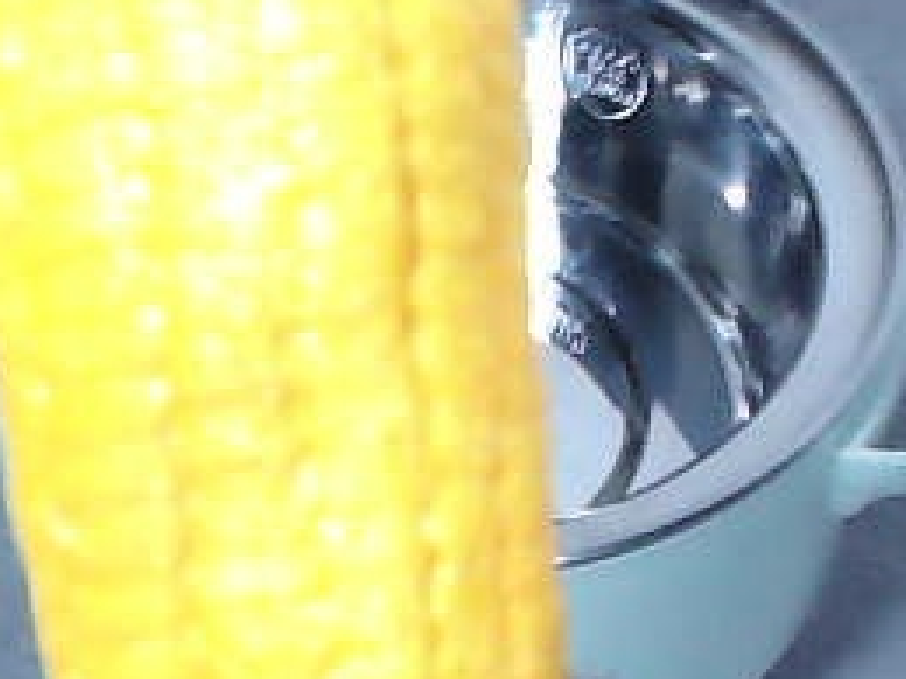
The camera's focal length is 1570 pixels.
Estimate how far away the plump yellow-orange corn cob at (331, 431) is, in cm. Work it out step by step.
Physical size: about 3.6 cm
Opposite edges: (0, 452), (545, 418)
Apparent size = sqrt((545 - 0)^2 + (452 - 418)^2) = 546 px
Distance from the camera = focal length * physical size / apparent size = 1570 * 3.6 / 546 = 10.4 cm
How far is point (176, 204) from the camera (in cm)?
9.5
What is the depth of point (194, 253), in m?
0.095
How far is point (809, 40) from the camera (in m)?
0.404
